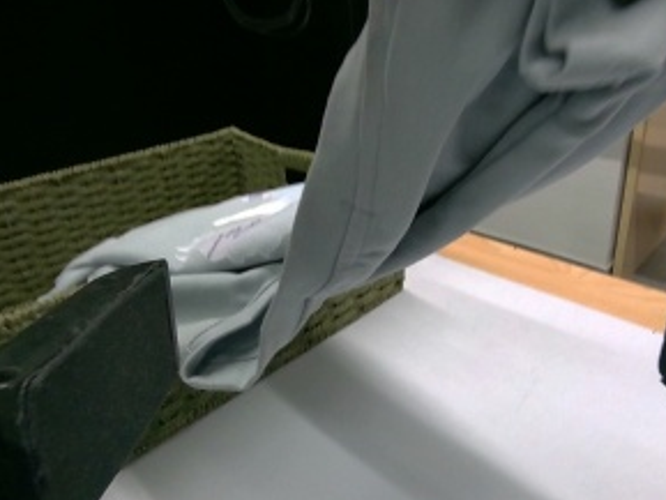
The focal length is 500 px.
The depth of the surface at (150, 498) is 289 mm.
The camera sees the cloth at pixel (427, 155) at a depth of 133 mm.
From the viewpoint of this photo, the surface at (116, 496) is 294 mm away.
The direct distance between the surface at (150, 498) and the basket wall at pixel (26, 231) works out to 293 mm.
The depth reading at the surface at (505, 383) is 333 mm.
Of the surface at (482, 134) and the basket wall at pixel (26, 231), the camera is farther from the basket wall at pixel (26, 231).
